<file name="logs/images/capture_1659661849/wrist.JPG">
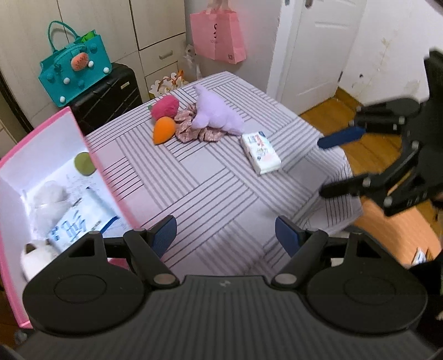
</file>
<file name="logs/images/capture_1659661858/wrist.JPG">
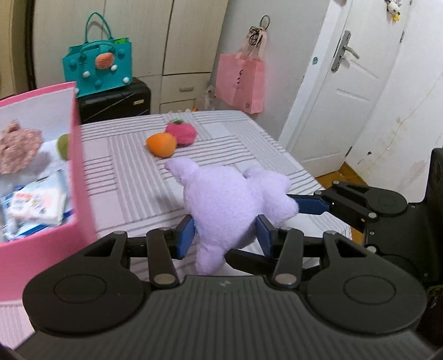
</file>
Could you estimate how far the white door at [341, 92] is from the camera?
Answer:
Approximately 91.7 centimetres
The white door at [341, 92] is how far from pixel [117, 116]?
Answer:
Approximately 111.5 centimetres
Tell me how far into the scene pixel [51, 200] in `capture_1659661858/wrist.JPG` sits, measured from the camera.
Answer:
Approximately 18.0 centimetres
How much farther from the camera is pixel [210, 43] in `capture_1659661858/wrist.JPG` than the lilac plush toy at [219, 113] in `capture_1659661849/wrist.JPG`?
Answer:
74.4 centimetres
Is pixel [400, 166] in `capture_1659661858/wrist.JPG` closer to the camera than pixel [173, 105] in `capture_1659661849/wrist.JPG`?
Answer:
No
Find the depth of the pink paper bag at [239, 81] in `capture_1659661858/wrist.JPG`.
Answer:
Approximately 96.9 centimetres
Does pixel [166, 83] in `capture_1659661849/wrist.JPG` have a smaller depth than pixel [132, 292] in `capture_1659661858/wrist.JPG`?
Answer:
No
